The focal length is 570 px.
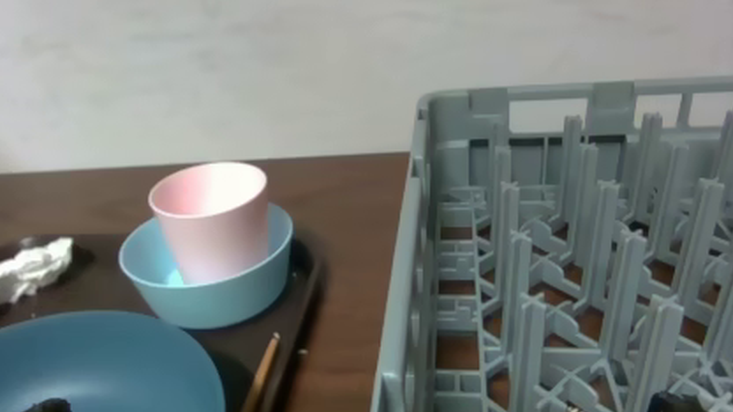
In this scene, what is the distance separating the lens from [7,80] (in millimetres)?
611

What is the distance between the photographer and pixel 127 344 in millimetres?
307

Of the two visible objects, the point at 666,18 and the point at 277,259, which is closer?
the point at 277,259

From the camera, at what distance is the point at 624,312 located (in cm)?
28.9

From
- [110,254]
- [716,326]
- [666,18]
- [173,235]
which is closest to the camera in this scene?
[716,326]

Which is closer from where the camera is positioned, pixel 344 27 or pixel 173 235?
pixel 173 235

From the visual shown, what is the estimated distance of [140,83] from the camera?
0.604 meters

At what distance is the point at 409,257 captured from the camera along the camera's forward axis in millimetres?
256

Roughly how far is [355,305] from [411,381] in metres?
0.176

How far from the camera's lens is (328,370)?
334 millimetres

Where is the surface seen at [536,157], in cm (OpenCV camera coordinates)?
(14.0, -3.9, 47.9)

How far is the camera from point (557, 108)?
1.594ft

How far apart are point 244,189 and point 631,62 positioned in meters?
0.403

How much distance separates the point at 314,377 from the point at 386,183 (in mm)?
256

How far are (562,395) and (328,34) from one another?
411 mm

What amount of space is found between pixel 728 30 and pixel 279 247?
466 mm

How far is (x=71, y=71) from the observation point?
23.73 inches

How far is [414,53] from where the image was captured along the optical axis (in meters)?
0.573

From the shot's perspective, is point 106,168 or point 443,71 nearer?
point 443,71

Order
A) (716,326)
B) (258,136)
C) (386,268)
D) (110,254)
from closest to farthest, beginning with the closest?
(716,326)
(386,268)
(110,254)
(258,136)

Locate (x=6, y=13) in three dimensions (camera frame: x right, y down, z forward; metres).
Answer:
(-0.369, -0.197, 0.579)

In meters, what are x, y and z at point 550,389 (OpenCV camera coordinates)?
(0.095, 0.095, 0.292)

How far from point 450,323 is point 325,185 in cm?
24.8
